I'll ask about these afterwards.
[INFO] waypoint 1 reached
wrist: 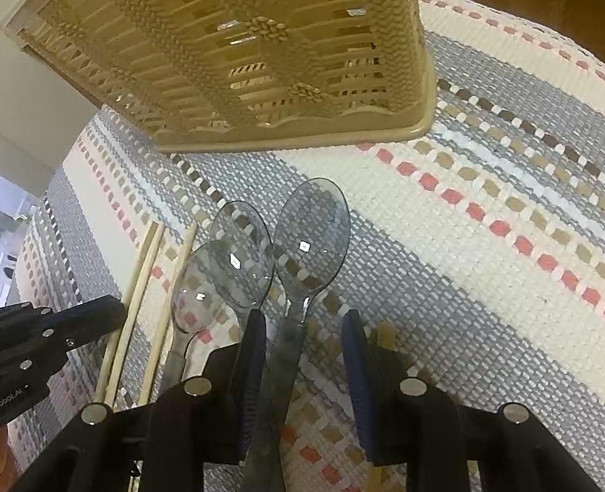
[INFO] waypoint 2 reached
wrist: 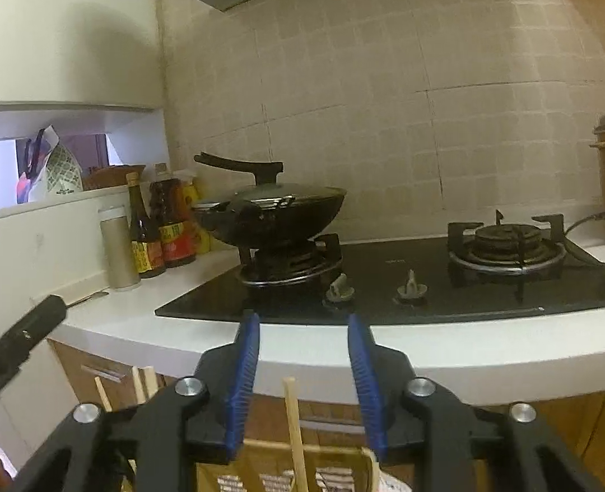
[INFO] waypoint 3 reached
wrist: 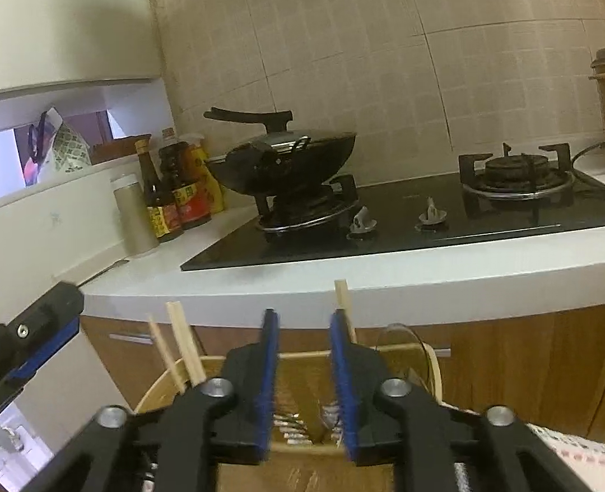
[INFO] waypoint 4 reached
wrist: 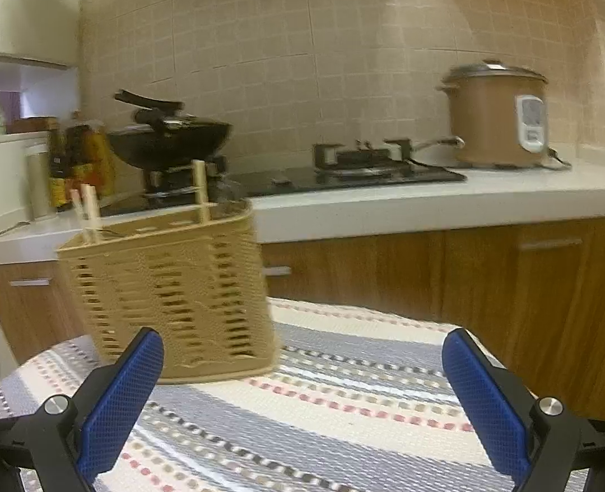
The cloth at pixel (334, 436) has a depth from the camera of 21.6 centimeters.
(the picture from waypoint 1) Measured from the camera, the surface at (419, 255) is 13.9 centimeters away.
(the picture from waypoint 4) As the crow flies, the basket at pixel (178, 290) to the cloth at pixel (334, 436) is 16.2 centimeters.
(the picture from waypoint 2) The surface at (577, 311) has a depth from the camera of 29.8 centimeters.
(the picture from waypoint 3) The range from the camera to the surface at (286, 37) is 82.4 centimeters.
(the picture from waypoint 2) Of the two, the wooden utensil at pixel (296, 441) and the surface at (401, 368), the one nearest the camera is the surface at (401, 368).
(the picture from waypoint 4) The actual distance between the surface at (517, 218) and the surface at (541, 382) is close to 39.6 centimeters.
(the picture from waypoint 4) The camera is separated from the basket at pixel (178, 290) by 26.1 centimeters.
